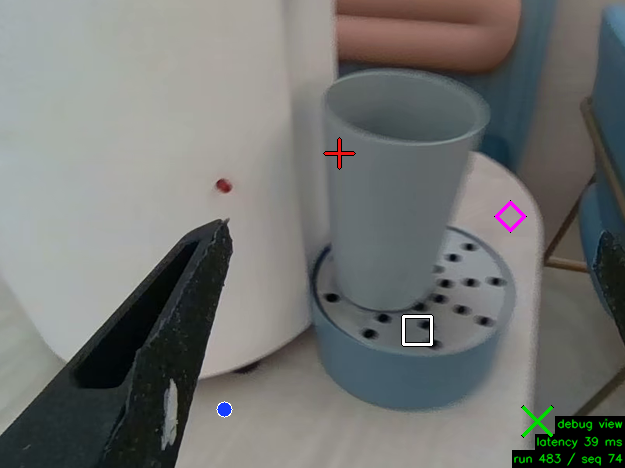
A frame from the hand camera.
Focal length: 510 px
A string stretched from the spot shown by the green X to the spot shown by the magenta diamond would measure 81.0 centimetres.
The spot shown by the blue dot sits 29.3 centimetres from the camera.
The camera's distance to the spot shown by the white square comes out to 27.0 centimetres.
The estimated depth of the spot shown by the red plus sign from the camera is 23.6 centimetres.
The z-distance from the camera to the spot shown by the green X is 102.7 centimetres.
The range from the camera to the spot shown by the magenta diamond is 41.6 centimetres.
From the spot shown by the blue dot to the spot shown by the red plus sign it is 16.3 centimetres.
